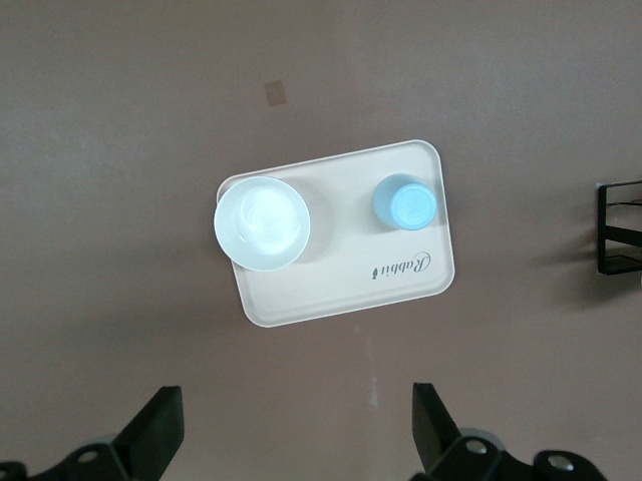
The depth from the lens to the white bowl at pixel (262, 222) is 0.521 m.
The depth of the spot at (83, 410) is 0.587 m.
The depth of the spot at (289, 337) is 0.574 m.
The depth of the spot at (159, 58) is 0.495 m.
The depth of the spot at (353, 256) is 0.552 m.
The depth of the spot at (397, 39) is 0.499 m.
